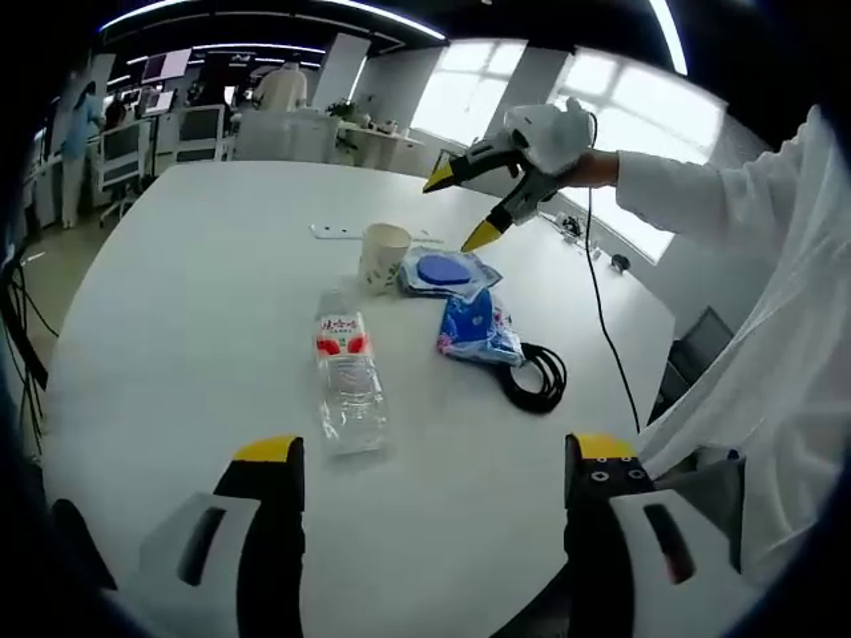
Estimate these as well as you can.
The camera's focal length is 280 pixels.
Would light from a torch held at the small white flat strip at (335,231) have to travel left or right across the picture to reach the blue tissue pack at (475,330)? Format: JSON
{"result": "right"}
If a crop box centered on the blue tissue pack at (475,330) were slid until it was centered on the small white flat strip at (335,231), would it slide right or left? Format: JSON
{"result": "left"}
